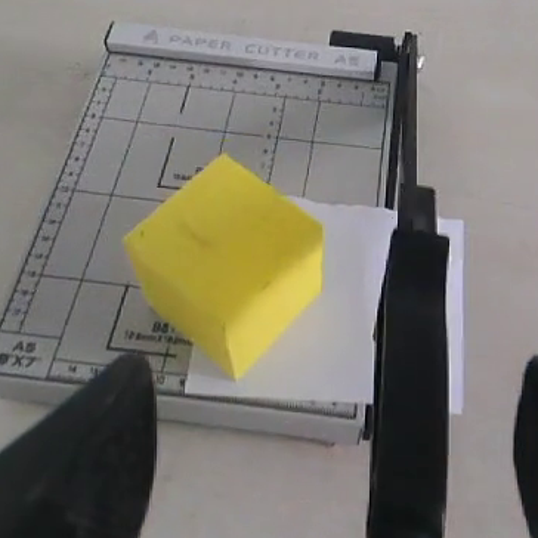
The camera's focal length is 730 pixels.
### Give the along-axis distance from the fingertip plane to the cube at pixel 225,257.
Estimated 175 mm.

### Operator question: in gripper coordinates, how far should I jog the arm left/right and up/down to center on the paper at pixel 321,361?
It's 6 mm left and 110 mm down.

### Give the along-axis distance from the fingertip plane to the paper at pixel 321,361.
Estimated 194 mm.

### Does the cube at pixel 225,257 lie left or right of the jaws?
Left, judging by the image.

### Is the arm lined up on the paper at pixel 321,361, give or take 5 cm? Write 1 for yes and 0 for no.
0

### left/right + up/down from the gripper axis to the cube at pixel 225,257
The gripper should go 45 mm left and 49 mm down.

